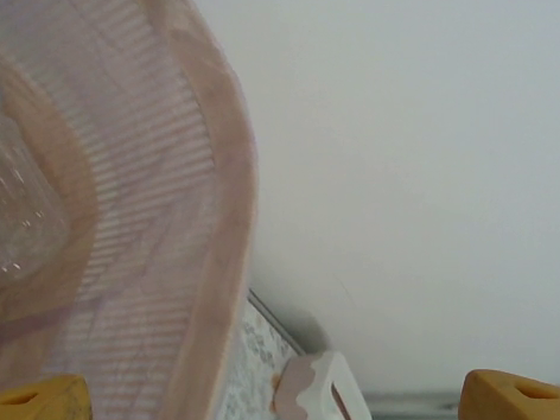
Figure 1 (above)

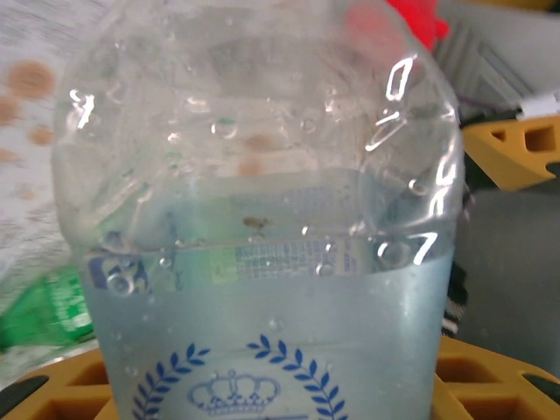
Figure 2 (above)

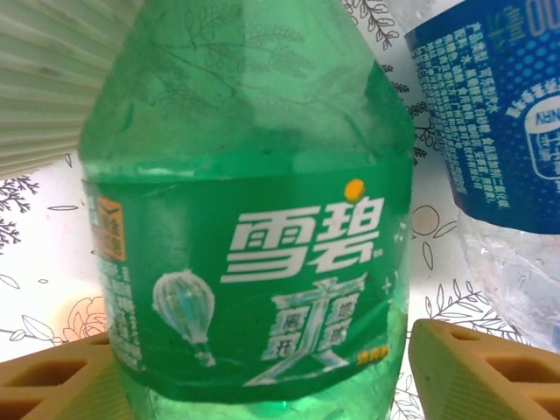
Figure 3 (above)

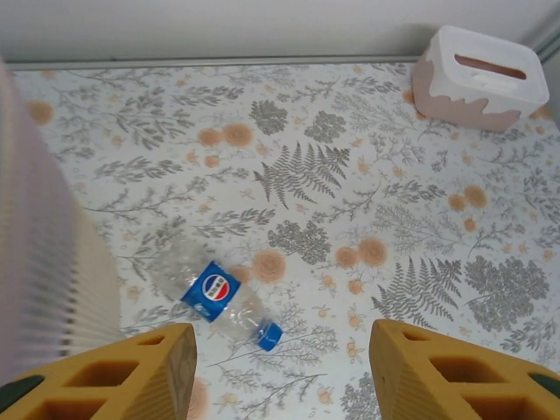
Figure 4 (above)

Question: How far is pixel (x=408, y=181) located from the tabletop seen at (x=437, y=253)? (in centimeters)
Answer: 11.8cm.

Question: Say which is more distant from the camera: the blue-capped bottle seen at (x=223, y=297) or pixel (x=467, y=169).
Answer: Pixel (x=467, y=169).

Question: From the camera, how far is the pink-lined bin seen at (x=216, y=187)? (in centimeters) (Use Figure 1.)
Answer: 23.0cm.

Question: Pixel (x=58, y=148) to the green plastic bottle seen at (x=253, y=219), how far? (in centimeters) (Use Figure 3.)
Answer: 7.3cm.

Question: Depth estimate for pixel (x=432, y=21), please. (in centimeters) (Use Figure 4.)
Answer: 63.0cm.

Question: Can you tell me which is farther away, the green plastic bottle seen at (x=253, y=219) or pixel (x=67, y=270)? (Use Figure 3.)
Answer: Pixel (x=67, y=270).

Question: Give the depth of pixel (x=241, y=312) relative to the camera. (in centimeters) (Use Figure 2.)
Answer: 3.6cm.

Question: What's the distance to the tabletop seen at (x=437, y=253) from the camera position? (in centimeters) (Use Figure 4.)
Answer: 49.5cm.

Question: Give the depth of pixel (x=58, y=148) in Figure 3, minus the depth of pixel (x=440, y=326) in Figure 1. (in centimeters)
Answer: -69.7cm.

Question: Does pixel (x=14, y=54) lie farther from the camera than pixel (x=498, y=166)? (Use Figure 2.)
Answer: Yes.

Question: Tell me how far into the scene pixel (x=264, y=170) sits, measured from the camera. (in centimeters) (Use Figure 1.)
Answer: 60.1cm.

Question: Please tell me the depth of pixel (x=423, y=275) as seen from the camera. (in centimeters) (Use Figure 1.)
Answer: 69.7cm.

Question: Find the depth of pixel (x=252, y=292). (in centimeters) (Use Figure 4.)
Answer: 37.8cm.

